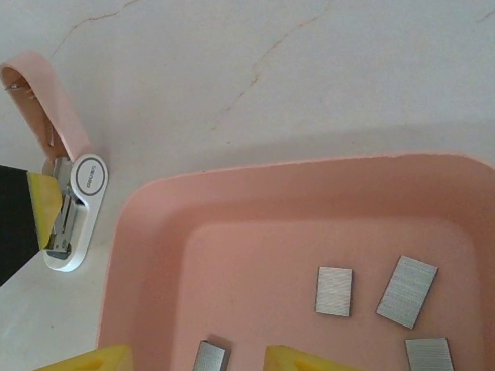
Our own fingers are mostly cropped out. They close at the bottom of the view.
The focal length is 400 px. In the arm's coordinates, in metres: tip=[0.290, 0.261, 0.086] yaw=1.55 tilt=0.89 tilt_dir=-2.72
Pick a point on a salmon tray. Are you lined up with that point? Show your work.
Salmon tray: at (137, 283)
Going straight down, the gripper lands at: (284, 359)
Gap right in the image: about -0.054 m
Gap up in the image: about 0.029 m
Image right, in the arm's axes = (cos(yaw), sin(yaw)) = (cos(1.55), sin(1.55)) = (0.021, 1.000)
Image up, in the arm's axes = (-sin(yaw), cos(yaw)) = (-1.000, 0.021)
Move = gap right * image right + gap up * image up = -0.054 * (0.021, 1.000) + 0.029 * (-1.000, 0.021) = (-0.030, -0.053) m
Goal = tip + move = (0.290, 0.261) + (-0.030, -0.053) = (0.260, 0.208) m
Length of the move = sqrt((-0.030)^2 + (-0.053)^2) = 0.061 m
Lined up (within 0.02 m)? 0.061 >= 0.02, so no
